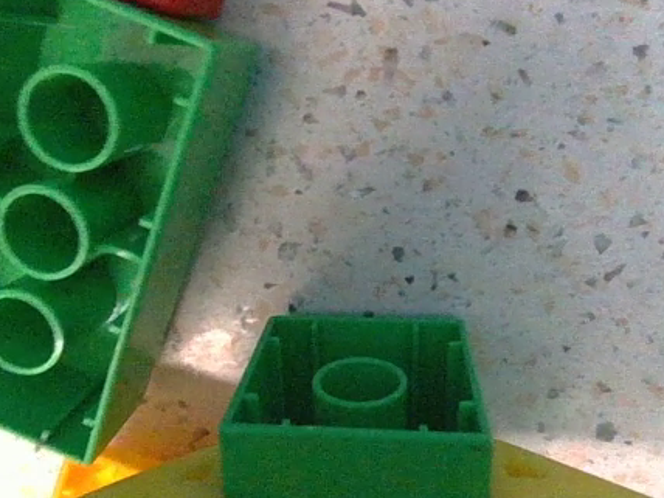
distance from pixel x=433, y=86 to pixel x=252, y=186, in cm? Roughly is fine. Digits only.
3
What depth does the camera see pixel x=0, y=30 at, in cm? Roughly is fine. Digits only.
8
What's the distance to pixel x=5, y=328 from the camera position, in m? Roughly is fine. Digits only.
0.09
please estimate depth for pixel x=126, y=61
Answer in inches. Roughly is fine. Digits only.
3
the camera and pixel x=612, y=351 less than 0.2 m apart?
Yes
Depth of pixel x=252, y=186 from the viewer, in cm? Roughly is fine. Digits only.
10
